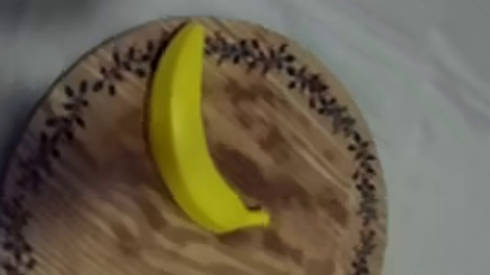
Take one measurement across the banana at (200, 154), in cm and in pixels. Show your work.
Physical span: about 12.1 cm
Edges: (164, 52), (227, 231)
Span in pixels = sqrt((227 - 164)^2 + (231 - 52)^2) = 190 px
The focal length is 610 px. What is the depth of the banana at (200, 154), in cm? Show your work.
Distance from the camera = focal length * physical span / span in pixels = 610 * 12.1 / 190 = 38.8 cm
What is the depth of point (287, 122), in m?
0.439
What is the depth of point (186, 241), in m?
0.401
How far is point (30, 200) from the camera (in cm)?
33.2
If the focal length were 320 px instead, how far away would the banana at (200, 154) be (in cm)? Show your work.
Distance from the camera = focal length * physical span / span in pixels = 320 * 12.1 / 190 = 20.4 cm
